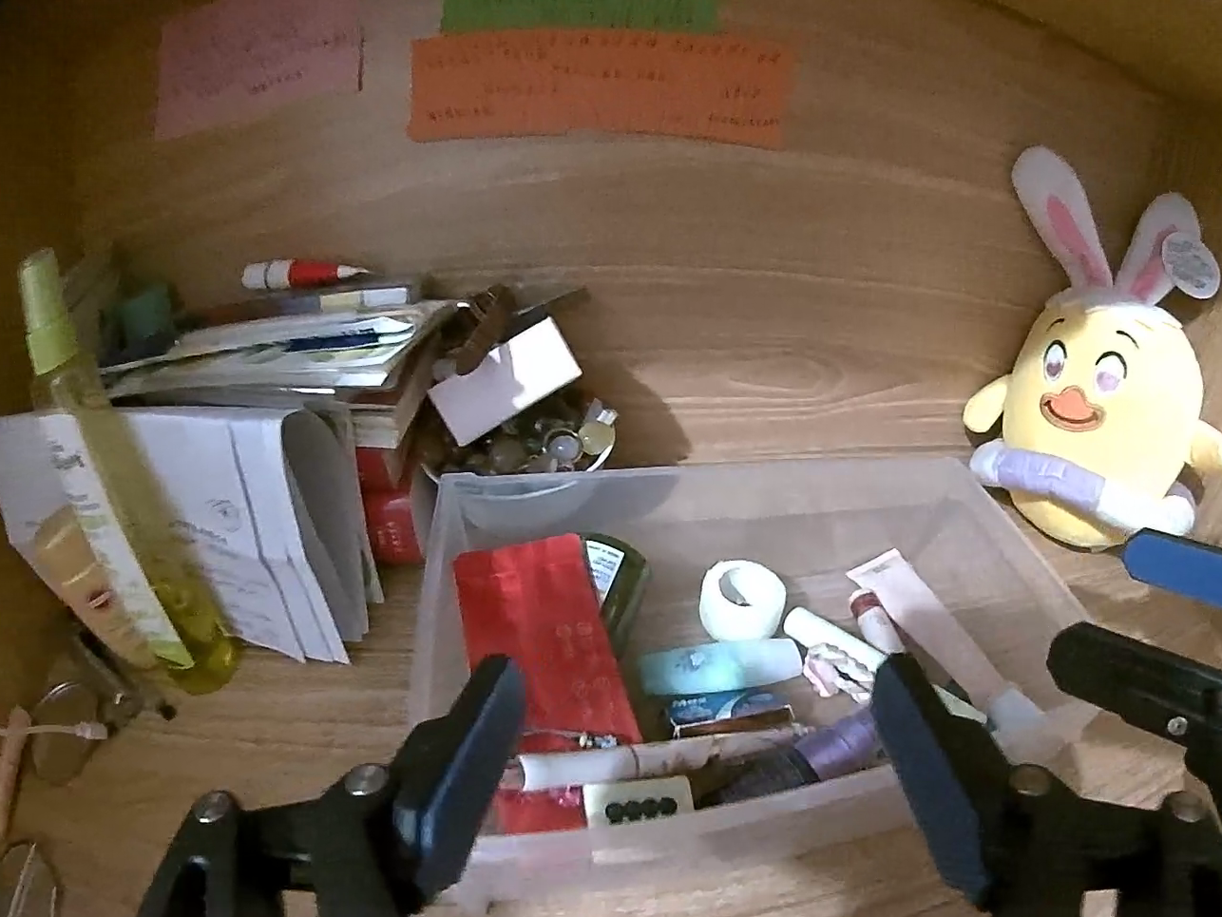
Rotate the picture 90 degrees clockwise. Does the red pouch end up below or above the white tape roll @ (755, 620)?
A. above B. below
A
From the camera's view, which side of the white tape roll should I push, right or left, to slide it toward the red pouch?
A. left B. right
B
